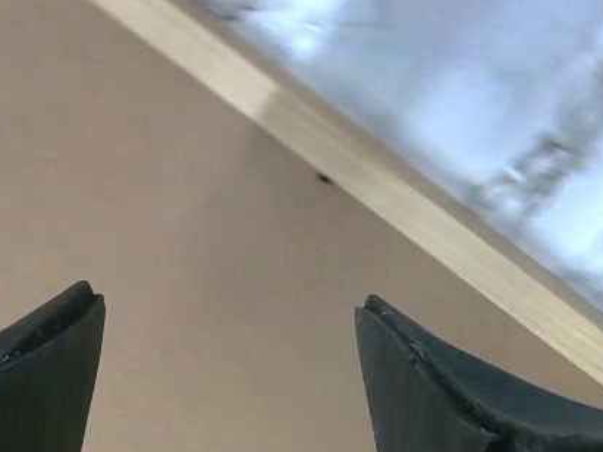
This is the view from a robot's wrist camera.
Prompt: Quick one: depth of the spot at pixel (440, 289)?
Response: 20.6 cm.

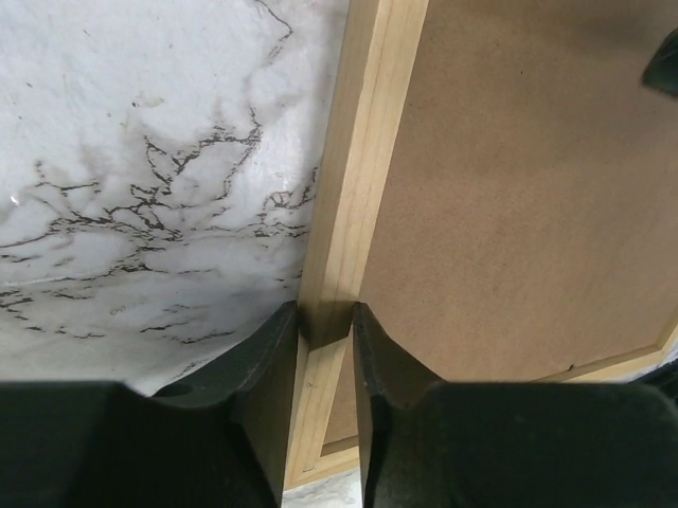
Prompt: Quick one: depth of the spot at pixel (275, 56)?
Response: 11.0 cm.

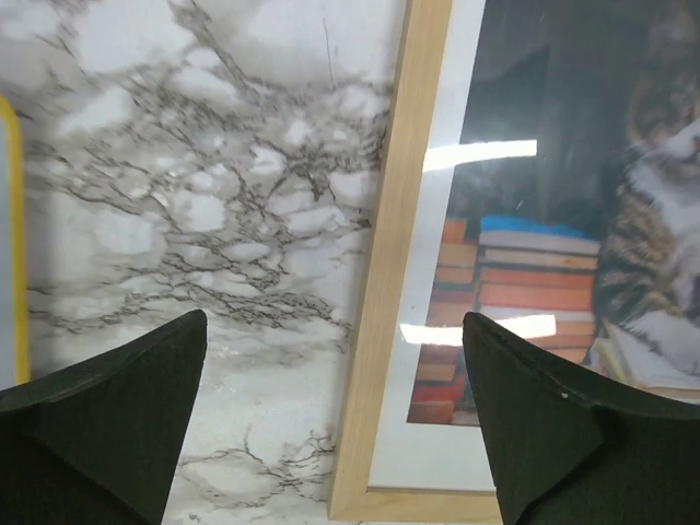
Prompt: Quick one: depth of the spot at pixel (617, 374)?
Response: 29.7 cm.

